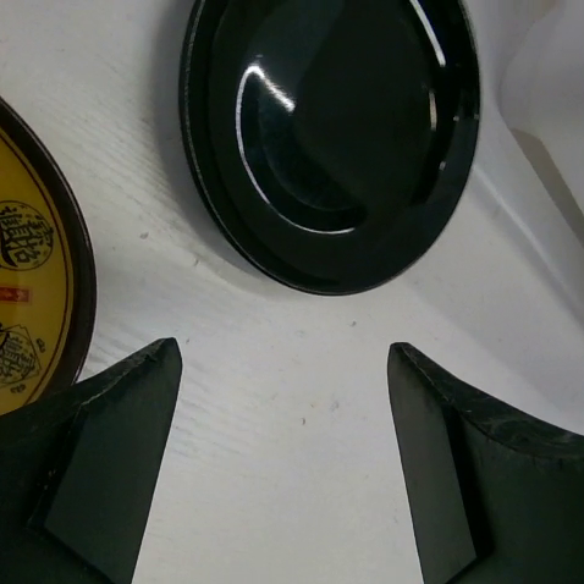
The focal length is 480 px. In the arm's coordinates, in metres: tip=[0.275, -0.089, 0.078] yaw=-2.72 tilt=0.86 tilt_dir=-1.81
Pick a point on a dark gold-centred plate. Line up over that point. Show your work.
Dark gold-centred plate: at (5, 257)
Going straight down, the gripper lands at: (199, 309)
Gap right in the picture ≈ -0.066 m
Gap up in the picture ≈ 0.029 m
Picture right, in the arm's axes = (cos(yaw), sin(yaw)) = (cos(-2.72), sin(-2.72)) = (-0.912, -0.409)
Picture up, in the arm's axes = (-sin(yaw), cos(yaw)) = (0.409, -0.912)
Move = gap right × picture right + gap up × picture up = -0.066 × (-0.912, -0.409) + 0.029 × (0.409, -0.912) = (0.072, 0.001) m
Target = tip + move = (0.275, -0.089) + (0.072, 0.001) = (0.347, -0.088) m
Distance to move = √(0.072² + 0.001²) = 0.072 m
Lined up before the move (within 0.02 m)? 0.072 ≥ 0.02, so no
